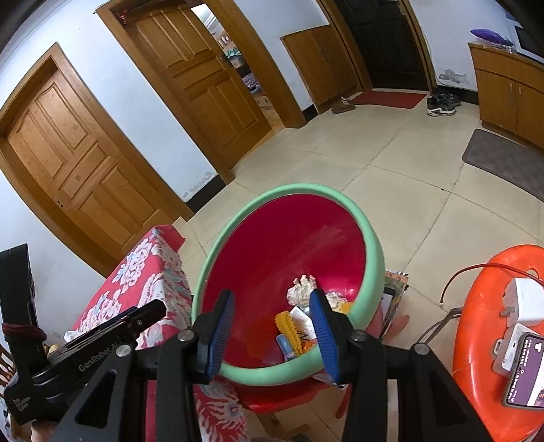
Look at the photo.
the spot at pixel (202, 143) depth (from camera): 1551 mm
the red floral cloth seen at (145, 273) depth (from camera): 327 mm
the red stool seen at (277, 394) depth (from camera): 199 mm
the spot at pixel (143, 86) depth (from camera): 1142 mm
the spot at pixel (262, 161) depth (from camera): 1771 mm
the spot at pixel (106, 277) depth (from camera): 1437 mm
